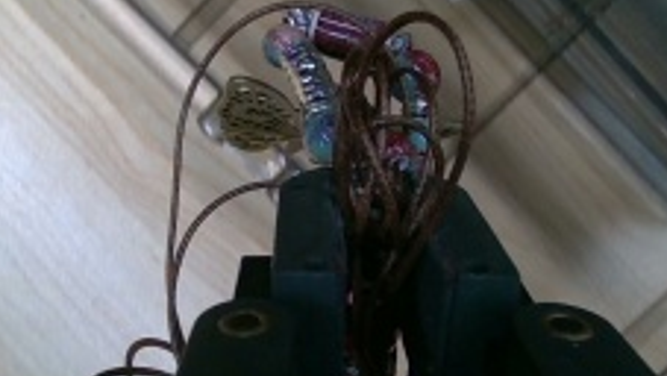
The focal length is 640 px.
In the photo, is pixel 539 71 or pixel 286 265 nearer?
pixel 286 265

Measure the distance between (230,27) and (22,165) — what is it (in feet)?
0.263

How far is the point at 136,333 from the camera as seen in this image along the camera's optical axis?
203 millimetres

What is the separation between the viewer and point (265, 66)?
206 millimetres

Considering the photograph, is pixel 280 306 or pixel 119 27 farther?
pixel 119 27

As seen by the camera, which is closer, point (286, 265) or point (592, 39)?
point (286, 265)

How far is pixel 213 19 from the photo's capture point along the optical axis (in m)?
0.205

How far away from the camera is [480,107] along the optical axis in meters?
0.210

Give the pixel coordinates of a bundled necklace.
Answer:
(362, 130)

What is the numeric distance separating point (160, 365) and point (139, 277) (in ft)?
0.096

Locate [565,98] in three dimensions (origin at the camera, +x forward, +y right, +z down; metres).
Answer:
(0.212, 0.076, -0.029)

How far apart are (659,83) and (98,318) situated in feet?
0.652

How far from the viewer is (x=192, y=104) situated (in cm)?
20.5

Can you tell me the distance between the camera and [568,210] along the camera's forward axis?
212mm

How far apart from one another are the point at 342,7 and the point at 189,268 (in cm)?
9.8

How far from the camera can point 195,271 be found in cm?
20.5

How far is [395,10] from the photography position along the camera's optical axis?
20.8 cm

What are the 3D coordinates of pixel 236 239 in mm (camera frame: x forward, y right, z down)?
(206, -31, 17)
